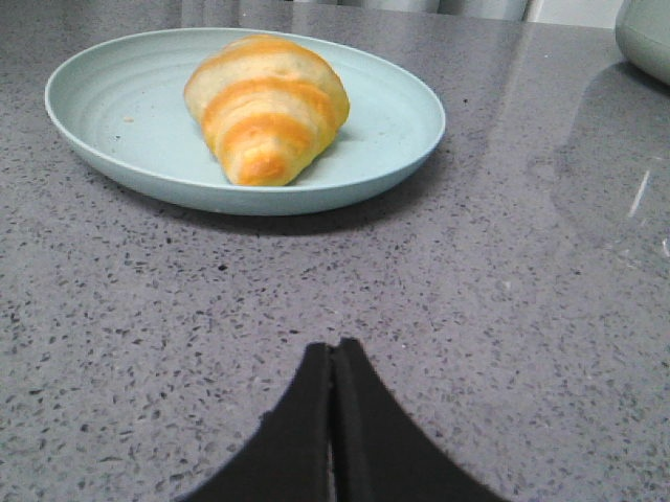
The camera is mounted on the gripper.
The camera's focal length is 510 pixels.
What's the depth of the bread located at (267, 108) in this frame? About 233 millimetres.
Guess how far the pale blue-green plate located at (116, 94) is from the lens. About 293 millimetres.
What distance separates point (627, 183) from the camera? About 292 millimetres.
